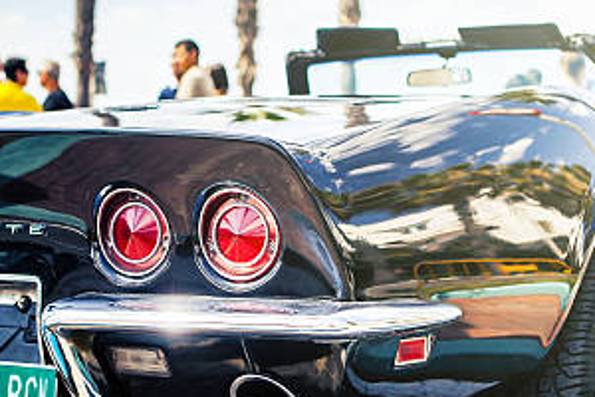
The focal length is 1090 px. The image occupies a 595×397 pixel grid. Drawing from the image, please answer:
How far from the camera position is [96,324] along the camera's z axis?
208 cm

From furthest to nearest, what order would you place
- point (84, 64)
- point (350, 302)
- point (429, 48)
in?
point (84, 64), point (429, 48), point (350, 302)

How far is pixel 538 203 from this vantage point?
2.34 m

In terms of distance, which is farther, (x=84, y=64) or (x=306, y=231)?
(x=84, y=64)

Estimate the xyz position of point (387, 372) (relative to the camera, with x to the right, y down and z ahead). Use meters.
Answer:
(0.17, 0.33, 2.07)

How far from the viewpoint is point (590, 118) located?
268cm

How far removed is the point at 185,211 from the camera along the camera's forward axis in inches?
84.3

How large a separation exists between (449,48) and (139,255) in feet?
6.40

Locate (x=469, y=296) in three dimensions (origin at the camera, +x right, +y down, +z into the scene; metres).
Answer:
(0.34, 0.20, 2.18)

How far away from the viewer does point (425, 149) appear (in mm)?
2205

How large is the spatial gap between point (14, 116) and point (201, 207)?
82cm

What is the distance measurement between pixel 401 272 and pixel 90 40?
1395 cm

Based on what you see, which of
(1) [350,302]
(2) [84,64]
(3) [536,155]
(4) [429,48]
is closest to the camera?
(1) [350,302]

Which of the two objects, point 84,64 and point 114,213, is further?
point 84,64

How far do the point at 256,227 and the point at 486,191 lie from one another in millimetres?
500

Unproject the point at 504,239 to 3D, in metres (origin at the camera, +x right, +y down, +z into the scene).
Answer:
(0.43, 0.08, 2.26)

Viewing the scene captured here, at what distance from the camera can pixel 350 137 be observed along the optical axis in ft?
7.11

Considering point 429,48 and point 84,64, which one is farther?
point 84,64

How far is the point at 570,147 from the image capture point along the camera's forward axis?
250 cm

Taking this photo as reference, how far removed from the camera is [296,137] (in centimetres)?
214

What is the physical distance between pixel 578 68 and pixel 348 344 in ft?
6.15

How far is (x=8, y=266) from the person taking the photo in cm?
228

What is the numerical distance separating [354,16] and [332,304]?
13306 millimetres
